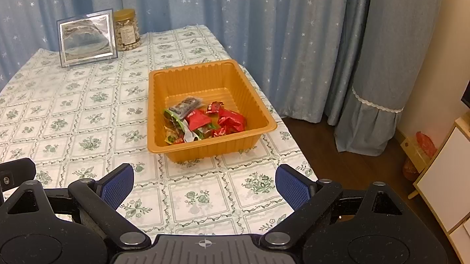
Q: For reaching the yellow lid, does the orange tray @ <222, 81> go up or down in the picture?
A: Up.
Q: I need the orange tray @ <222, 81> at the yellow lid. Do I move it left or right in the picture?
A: Left.
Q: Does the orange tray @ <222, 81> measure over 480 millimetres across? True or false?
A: False.
